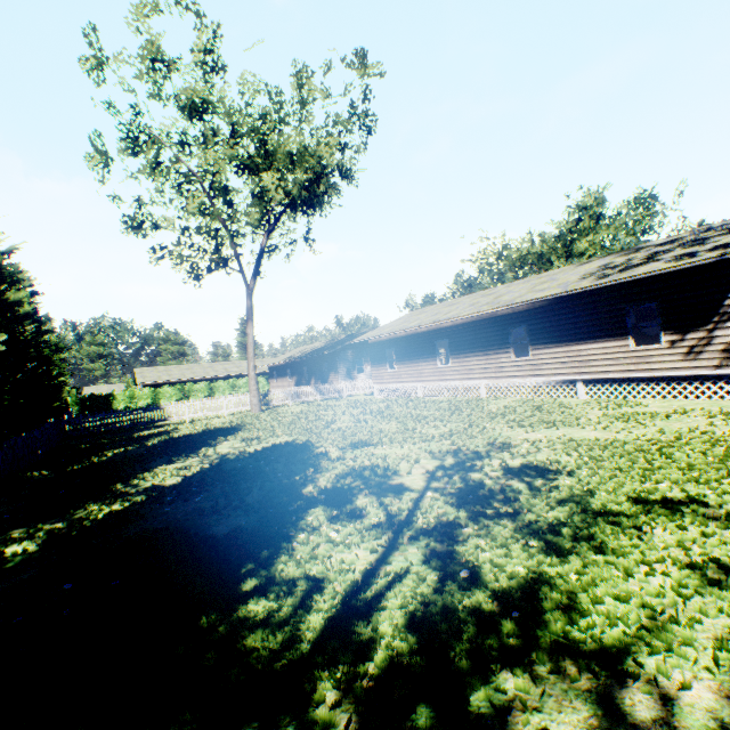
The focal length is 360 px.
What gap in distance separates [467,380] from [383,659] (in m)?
18.3

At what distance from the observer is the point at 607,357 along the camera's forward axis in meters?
14.3

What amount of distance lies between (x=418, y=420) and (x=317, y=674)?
37.9ft

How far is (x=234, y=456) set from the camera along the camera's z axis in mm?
10891

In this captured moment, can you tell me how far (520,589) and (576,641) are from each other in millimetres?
707

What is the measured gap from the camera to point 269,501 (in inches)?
258

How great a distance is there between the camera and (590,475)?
21.3 feet

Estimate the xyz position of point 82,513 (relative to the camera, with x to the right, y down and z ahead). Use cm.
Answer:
(-542, 286, 701)

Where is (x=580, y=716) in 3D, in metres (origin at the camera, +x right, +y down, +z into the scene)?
(1.27, 2.08, 2.16)

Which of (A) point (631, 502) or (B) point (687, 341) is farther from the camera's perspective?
(B) point (687, 341)

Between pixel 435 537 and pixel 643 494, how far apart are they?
332 centimetres

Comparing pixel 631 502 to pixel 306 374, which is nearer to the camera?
pixel 631 502

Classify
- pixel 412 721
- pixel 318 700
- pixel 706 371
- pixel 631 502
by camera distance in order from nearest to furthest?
pixel 412 721 → pixel 318 700 → pixel 631 502 → pixel 706 371

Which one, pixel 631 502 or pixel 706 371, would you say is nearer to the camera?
pixel 631 502

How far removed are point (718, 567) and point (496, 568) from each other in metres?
1.97

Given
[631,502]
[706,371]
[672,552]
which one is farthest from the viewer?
[706,371]

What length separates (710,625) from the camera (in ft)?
8.99

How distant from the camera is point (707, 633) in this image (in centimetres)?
267

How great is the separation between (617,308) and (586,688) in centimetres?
1472

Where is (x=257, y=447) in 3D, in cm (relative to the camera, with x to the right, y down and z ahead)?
(-358, 274, 1211)

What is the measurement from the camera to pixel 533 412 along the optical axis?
1330 centimetres

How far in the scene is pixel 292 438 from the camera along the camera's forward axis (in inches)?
521

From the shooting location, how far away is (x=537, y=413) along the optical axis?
13070mm
